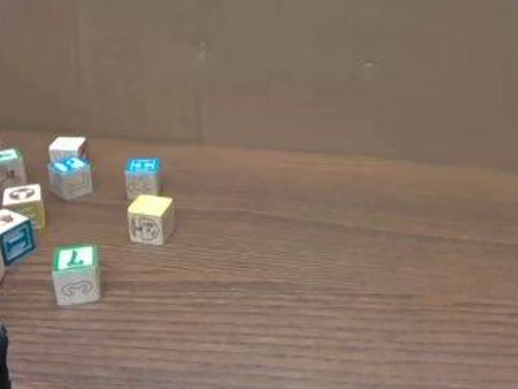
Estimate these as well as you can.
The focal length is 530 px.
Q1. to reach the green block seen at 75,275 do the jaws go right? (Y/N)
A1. N.

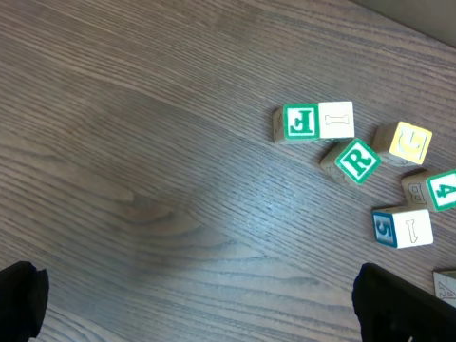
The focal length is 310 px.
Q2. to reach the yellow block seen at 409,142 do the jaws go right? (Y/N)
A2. Y.

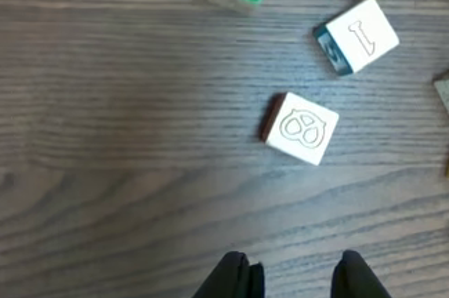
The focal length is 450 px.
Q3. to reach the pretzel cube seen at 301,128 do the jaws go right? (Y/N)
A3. Y.

